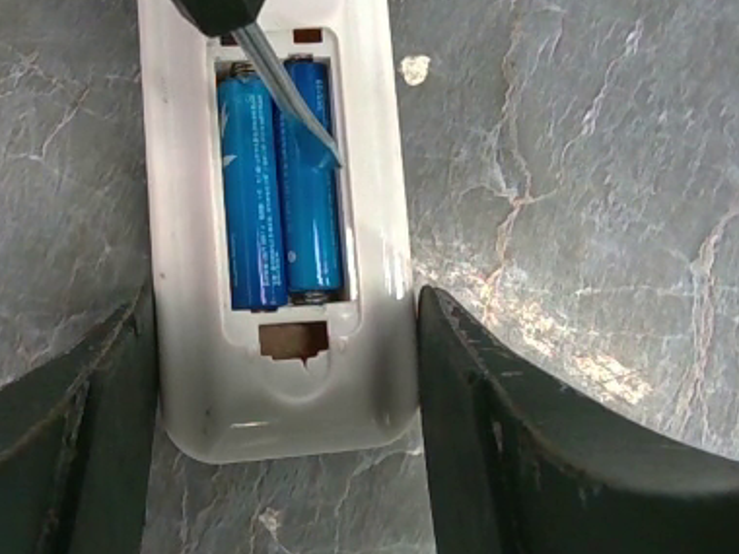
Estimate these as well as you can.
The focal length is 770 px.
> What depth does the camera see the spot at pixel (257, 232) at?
13.4 cm.
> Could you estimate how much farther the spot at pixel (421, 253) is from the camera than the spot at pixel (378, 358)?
2.2 cm.
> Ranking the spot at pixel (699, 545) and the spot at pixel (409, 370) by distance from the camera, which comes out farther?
The farther one is the spot at pixel (409, 370).
